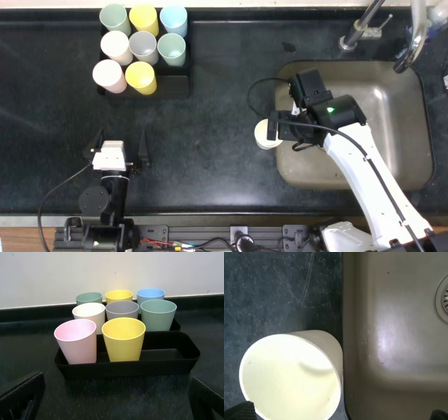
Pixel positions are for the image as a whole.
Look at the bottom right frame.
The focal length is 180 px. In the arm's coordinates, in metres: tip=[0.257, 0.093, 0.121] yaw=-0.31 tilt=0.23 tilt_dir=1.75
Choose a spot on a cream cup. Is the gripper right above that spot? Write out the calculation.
Cream cup: pixel (293, 382)
Going straight down, the gripper lands at: (359, 332)
Offset right in the image ≈ -0.056 m
Offset up in the image ≈ -0.018 m
Image right, in the arm's axes = (cos(yaw), sin(yaw)) = (cos(-0.31), sin(-0.31)) = (0.952, -0.305)
Image up, in the arm's axes = (-sin(yaw), cos(yaw)) = (0.305, 0.952)
Move = offset right * image right + offset up * image up = -0.056 * (0.952, -0.305) + (-0.018) * (0.305, 0.952) = (-0.059, 0.000) m
New position = tip + move = (0.257, 0.093) + (-0.059, 0.000) = (0.198, 0.093) m
Distance to move = sqrt((-0.059)^2 + 0.000^2) = 0.059 m
Lined up (within 0.02 m)? 0.059 >= 0.02, so no
